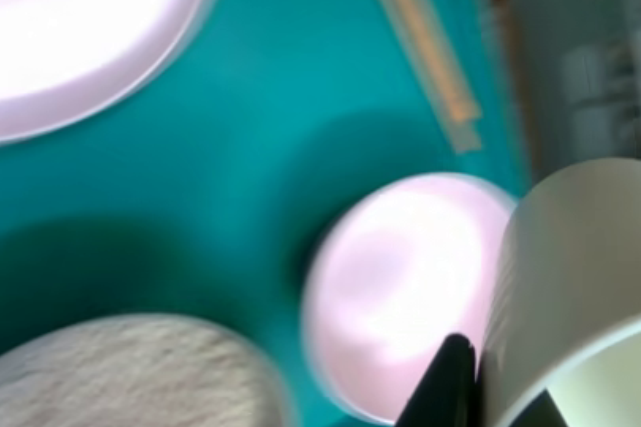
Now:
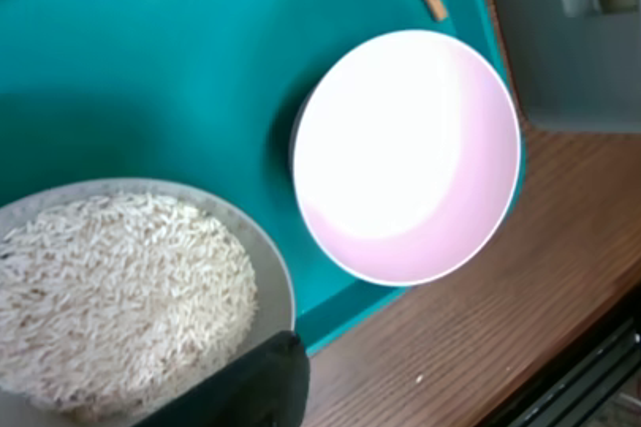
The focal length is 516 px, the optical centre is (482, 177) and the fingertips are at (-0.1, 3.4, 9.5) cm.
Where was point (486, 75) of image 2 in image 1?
[502, 219]
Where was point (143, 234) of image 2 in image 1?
[153, 359]
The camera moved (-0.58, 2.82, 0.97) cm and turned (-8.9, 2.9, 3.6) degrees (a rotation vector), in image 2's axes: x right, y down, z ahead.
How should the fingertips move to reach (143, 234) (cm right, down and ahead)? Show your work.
Match in image 1: (153, 359)
Lens distortion: small
Without the rotation = (153, 359) rotated by (8.9, -2.9, -3.6) degrees = (141, 298)
Parallax in y = 298 - 234 = 64 px
Pixels from centre = 298 - 177 = 121 px
Depth = (focal length · move down - pixels from centre · move ahead) / parallax = (516 · 2.82 - 121 · 0.97) / 64 = (1455.12 - 117.37) / 64 = 1337.75 / 64 = 20.9 cm
Right of the camera ≈ -13.9 cm
Down from the camera ≈ 2.4 cm
From the fingertips = (right, down, depth) - fingertips = (-13.9, 2.4, 20.9) - (-0.1, 3.4, 9.5) = (-13.8, -1.0, 11.4) cm
Is that point where the fingertips would close? no
